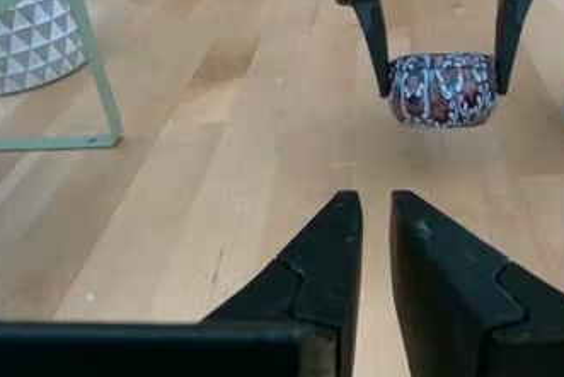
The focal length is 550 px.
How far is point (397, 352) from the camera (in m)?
0.239
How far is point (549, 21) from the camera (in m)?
0.516
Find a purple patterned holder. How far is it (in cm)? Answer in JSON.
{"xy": [442, 96], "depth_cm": 30.6}
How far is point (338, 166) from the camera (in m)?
0.357
